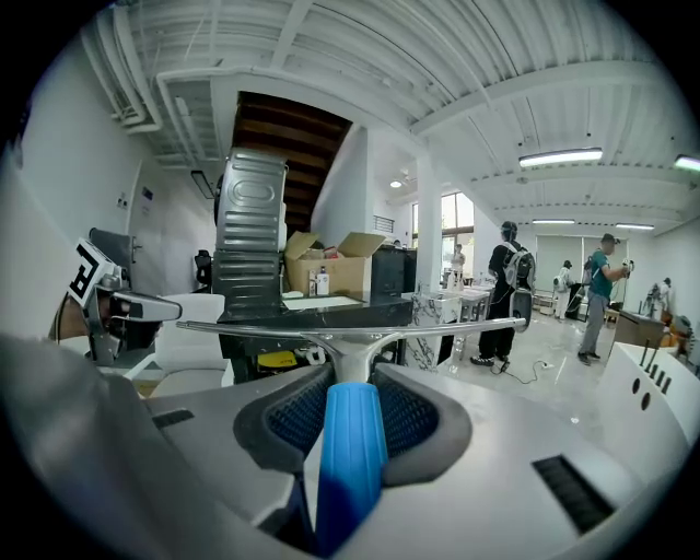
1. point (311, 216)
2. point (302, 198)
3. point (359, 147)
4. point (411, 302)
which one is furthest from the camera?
point (311, 216)

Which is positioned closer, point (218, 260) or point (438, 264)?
point (218, 260)

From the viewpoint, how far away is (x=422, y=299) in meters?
1.482

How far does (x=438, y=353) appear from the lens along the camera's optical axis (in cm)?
139.5

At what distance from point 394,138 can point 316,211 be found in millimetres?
1790

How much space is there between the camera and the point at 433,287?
79.92 inches

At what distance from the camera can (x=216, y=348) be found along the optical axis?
2.578 feet

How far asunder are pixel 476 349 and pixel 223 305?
10.060 feet

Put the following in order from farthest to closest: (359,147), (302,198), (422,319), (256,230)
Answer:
(302,198) → (359,147) → (422,319) → (256,230)

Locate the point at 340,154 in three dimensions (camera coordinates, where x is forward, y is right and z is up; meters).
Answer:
(2.087, -0.174, 1.860)

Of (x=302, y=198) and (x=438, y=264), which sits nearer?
(x=438, y=264)

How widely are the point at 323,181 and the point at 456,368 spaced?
3132mm

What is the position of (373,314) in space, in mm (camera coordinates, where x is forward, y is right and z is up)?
(856, 111, -177)

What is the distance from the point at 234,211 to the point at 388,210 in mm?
7510

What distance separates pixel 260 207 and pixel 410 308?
53.33 inches

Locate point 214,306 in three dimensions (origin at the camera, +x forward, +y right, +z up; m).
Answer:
(0.828, -0.834, -0.157)

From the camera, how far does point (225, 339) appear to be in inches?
20.48

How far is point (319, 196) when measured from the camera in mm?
2768

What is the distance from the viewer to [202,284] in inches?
155.45

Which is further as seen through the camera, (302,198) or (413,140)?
(302,198)

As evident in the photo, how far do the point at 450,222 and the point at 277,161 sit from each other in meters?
7.399

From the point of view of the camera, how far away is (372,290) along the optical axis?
200.5 cm

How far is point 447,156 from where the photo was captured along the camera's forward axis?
2106mm
